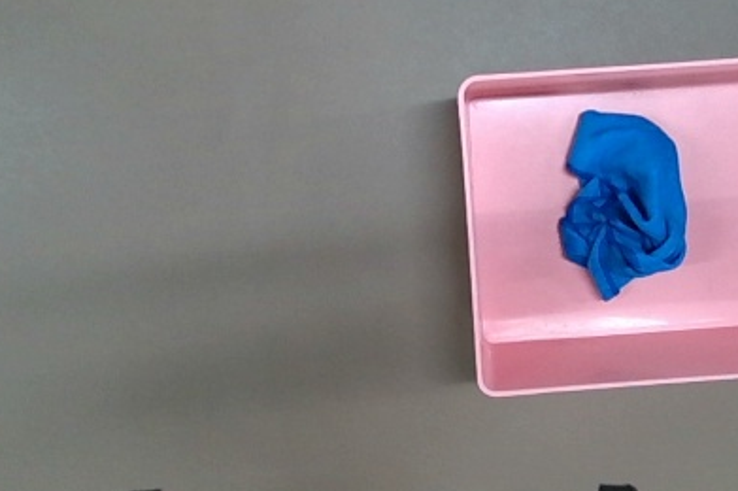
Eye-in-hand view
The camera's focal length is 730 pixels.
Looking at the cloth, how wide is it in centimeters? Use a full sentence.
Width-wise, the cloth comes in at 9.4 cm.

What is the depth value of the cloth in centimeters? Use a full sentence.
The distance between the camera and the cloth comes out to 59.4 cm.

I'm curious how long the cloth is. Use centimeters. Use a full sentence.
At full length, the cloth measures close to 14.3 cm.

